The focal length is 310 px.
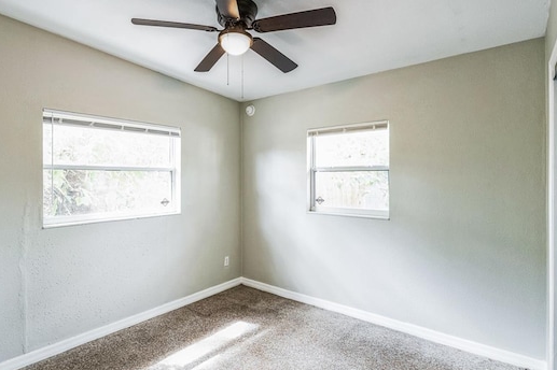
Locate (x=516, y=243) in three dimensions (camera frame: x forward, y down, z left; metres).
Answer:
(2.52, 0.45, -1.82)

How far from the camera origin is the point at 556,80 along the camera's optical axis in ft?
6.37

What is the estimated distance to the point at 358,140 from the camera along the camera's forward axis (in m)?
3.33

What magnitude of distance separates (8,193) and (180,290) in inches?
75.3

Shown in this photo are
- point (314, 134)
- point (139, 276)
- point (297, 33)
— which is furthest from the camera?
point (314, 134)

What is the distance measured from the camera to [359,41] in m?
2.44

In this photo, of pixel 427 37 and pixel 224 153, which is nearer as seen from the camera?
pixel 427 37

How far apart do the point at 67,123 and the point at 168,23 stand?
1392mm

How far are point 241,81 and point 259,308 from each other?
251 centimetres

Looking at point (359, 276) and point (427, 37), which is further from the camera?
point (359, 276)

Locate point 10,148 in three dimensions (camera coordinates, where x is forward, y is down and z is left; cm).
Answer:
(206, -26, 195)

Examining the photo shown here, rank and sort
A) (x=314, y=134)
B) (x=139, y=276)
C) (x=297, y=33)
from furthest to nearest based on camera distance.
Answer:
(x=314, y=134) > (x=139, y=276) > (x=297, y=33)

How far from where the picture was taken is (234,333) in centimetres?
280

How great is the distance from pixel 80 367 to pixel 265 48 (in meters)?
2.68

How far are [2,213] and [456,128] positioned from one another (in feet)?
11.8

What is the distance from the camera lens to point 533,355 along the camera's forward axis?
2488 millimetres

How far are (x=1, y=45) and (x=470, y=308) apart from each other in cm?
414

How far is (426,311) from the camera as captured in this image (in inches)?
114

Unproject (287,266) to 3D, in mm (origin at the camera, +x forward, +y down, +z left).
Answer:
(3762, 985, -89)

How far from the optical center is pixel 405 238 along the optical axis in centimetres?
298

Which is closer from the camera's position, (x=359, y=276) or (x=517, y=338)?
(x=517, y=338)

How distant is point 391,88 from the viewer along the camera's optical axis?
3022mm

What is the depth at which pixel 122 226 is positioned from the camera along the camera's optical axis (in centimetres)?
279
